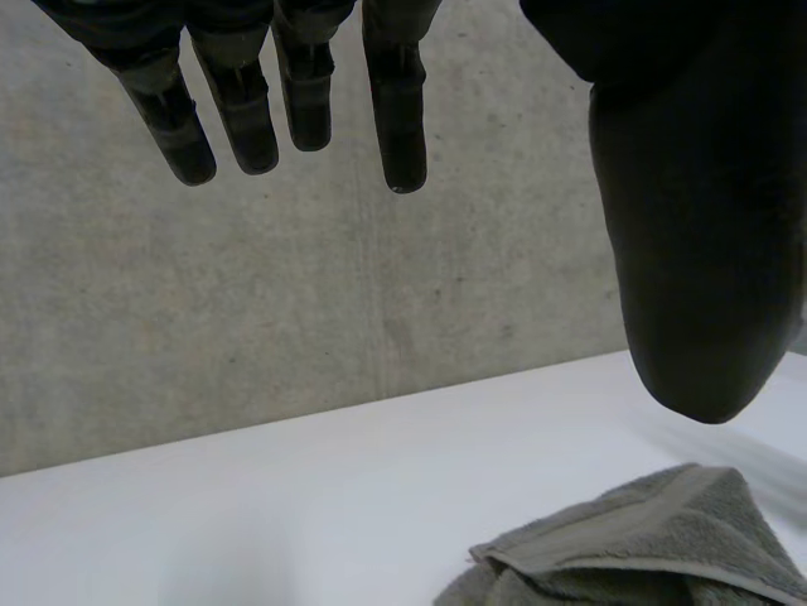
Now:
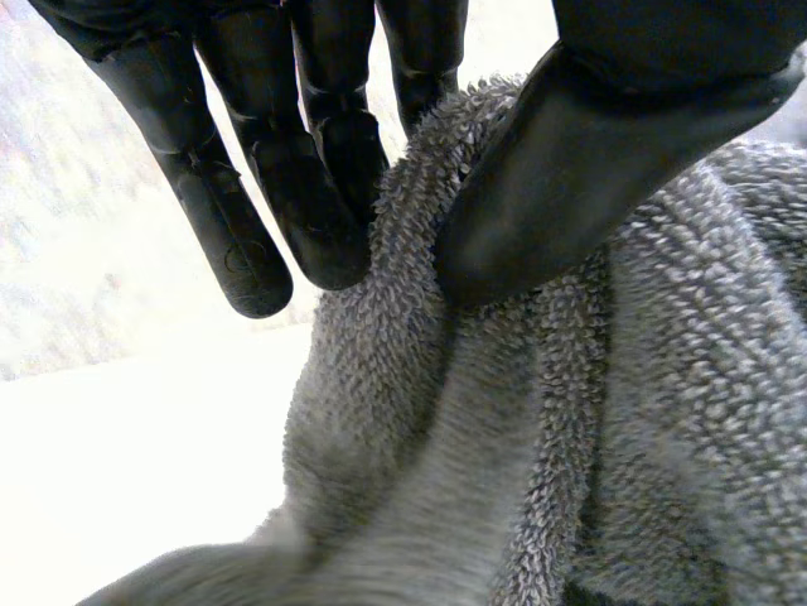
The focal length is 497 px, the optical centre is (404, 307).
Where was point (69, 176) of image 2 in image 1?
[204, 278]
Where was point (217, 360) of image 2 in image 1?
[314, 431]
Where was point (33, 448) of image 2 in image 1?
[179, 515]
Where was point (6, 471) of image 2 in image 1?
[163, 536]
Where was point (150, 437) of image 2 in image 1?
[265, 517]
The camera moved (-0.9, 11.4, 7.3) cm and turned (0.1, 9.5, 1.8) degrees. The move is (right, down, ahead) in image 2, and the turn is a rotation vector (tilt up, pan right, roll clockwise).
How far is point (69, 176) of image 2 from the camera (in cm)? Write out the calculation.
In image 1: (204, 278)
Lens distortion: small
Without the rotation = (204, 278) rotated by (-0.1, -9.5, -1.8) degrees = (100, 285)
Parallax in y = 285 − 176 = 109 px
Pixels from centre = 285 − 307 = -22 px
Depth = (focal length × move down − pixels from centre × move ahead) / parallax = (497 × 11.4 − (-22) × 7.3) / 109 = (5665.8 − (-160.6)) / 109 = 5826.4 / 109 = 53.5 cm
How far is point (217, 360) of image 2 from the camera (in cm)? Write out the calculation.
In image 1: (314, 431)
Lens distortion: small
Without the rotation = (314, 431) rotated by (-0.1, -9.5, -1.8) degrees = (230, 442)
Parallax in y = 442 − 360 = 82 px
Pixels from centre = 442 − 307 = 135 px
Depth = (focal length × move down − pixels from centre × move ahead) / parallax = (497 × 11.4 − 135 × 7.3) / 82 = (5665.8 − 985.5) / 82 = 4680.3 / 82 = 57.1 cm
